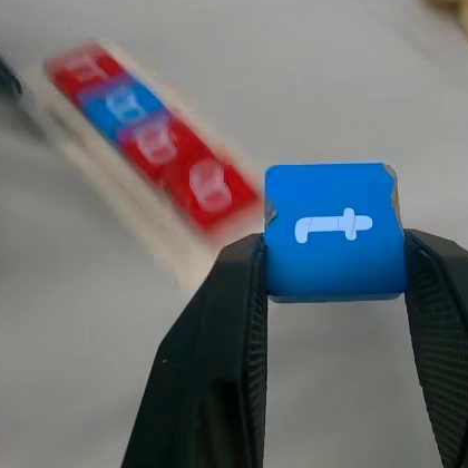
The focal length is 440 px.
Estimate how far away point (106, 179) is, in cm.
18.5
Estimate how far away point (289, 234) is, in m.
0.094
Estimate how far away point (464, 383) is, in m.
0.064
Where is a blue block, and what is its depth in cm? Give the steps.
Location: (332, 231)
Endpoints: (264, 235), (401, 229)
Size in pixels = sqrt((401 - 264)^2 + (235 - 229)^2) = 137 px
True size: about 2.9 cm
Depth = focal length * true size / size in pixels = 440 * 2.9 / 137 = 9.3 cm
